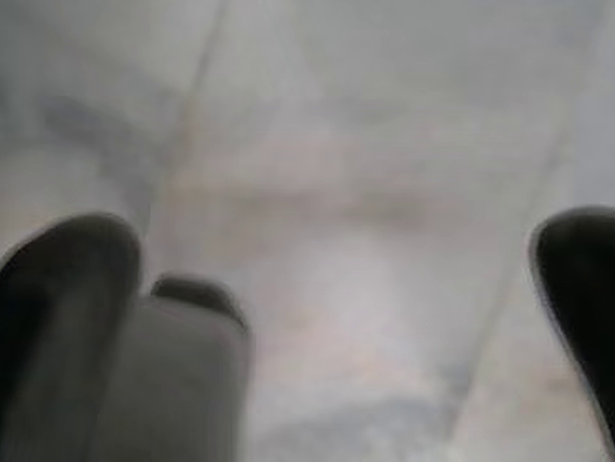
Input: how far away is the marble floor at (387,81) from the camera in this shot
Output: Roughly 0.607m
Input: Estimate how far from the lens the point at (599,149) is.
Output: Roughly 0.619m
Input: How far does the camera sit from the point at (528,371)?
Output: Roughly 0.619m
Input: Give the depth of the point at (553,242) relative to the camera.
Output: Roughly 0.100m
Input: Distance from camera to the point at (566,245): does it exceed 0.07m?
Output: Yes
Input: Estimate, in the real 3D scene, the distance from the point at (172,118) to the marble floor at (387,81).
Output: Roughly 0.193m
Input: Tell me the distance between the point at (599,149) and the point at (553,242).
Output: Roughly 0.569m
Input: Determine the distance from the point at (528,371) to the point at (359,106).
Output: Roughly 0.284m
